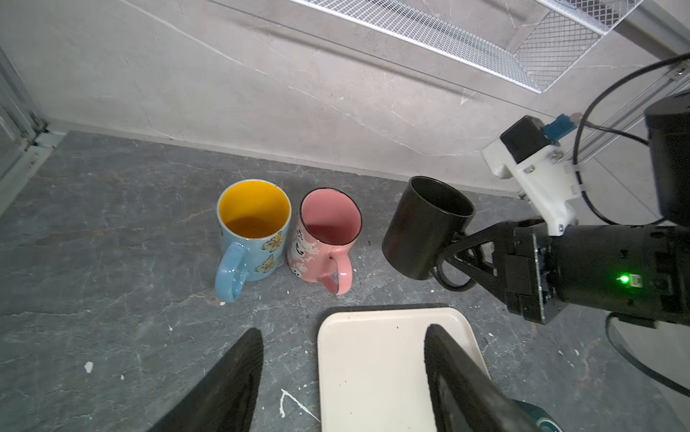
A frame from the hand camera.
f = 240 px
Question: Measuring sideways from the handle at [231, 275], which edge of the frame, left or right, could a ruler reach only in the longest distance?
Answer: right

Question: From the camera's view, the space between the blue butterfly mug at [252, 209] and the black mug at [435, 212] lies on which side of the blue butterfly mug at [252, 209], left or right?
Answer: right

Question: If the black mug at [435, 212] were moved to exactly where the pink mug at [329, 222] is, would it look bigger in the photo?
Answer: no

Question: Moving a pointer leftward across the image, is the black mug at [435, 212] reached after the blue butterfly mug at [252, 209]?
Answer: no

